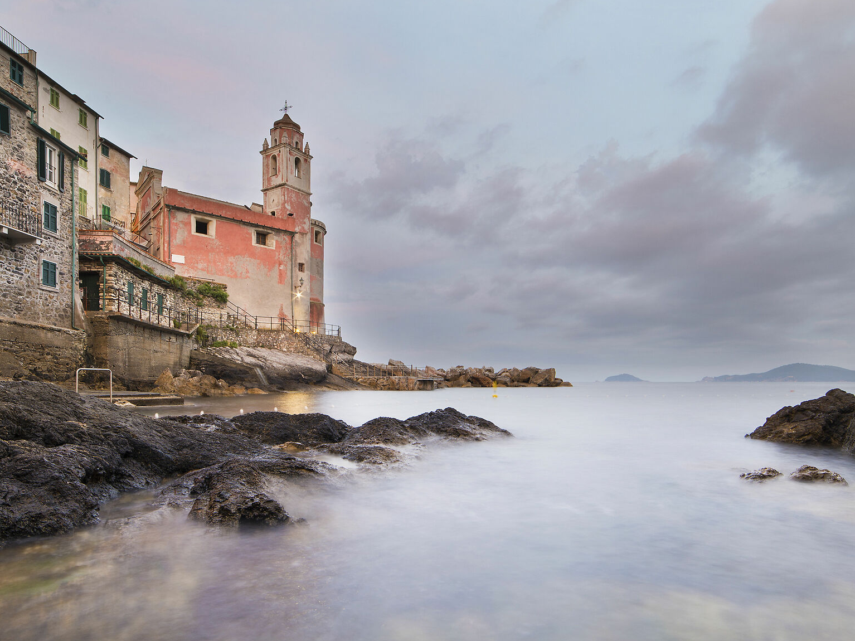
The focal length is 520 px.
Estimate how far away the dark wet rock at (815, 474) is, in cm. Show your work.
Endpoints: (790, 476), (846, 479)
Actual size ≈ 48.9 cm
Size in pixels = √((846 − 790)² + (479 − 476)²) = 56 px
Depth = focal length × actual size / size in pixels = 520 × 48.9 / 56 = 454.1 cm
